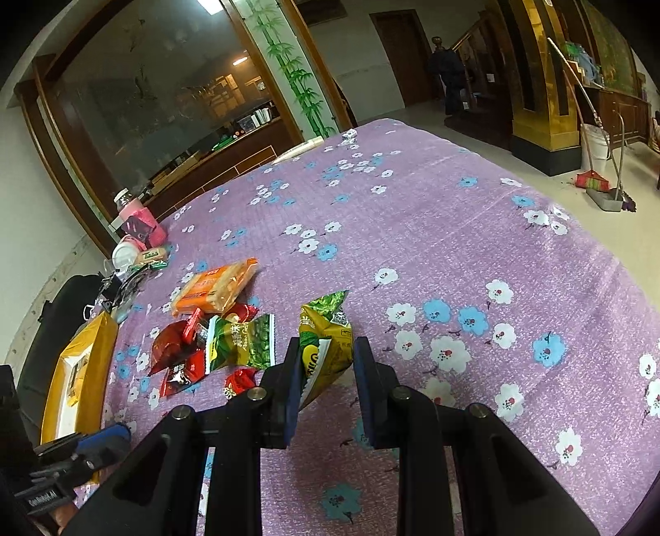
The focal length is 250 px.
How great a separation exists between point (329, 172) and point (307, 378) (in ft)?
1.223

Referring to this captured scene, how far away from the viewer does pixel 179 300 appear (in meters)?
0.260

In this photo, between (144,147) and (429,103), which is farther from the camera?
(429,103)

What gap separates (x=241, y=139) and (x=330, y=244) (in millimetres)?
1081

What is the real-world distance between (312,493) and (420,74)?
5160 mm

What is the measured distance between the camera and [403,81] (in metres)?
3.319

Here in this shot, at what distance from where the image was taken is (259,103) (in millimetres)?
1062

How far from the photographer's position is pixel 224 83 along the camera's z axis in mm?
970

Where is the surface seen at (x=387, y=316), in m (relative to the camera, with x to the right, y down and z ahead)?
(0.041, 0.027, 0.173)

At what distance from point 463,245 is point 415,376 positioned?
4.53 inches

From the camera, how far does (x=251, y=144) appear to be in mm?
1060

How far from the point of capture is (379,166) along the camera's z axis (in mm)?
350

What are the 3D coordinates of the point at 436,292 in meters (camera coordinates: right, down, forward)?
(0.076, 0.010, 0.168)

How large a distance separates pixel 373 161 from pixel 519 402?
0.376 meters

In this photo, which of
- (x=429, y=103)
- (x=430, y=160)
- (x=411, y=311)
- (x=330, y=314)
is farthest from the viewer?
(x=429, y=103)

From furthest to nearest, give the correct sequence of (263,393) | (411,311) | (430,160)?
(430,160), (411,311), (263,393)

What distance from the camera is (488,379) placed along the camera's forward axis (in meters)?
0.111

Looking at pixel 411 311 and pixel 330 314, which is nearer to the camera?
pixel 330 314

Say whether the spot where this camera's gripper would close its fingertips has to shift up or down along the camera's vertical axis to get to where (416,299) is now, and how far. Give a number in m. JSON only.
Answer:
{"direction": "up", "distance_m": 0.021}

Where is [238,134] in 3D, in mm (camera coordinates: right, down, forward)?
(-467, -742, 1097)

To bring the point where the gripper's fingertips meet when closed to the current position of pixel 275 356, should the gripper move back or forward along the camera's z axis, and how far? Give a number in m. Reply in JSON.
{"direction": "forward", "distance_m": 0.054}

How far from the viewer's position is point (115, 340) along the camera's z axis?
12.61 inches

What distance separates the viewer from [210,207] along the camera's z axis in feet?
1.792

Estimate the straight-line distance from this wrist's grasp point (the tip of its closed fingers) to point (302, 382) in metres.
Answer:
0.030

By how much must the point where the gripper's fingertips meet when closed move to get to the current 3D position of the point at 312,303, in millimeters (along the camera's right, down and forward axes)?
(-10, -23, 4)

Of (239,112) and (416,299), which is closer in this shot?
(416,299)

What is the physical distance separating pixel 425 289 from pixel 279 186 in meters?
0.373
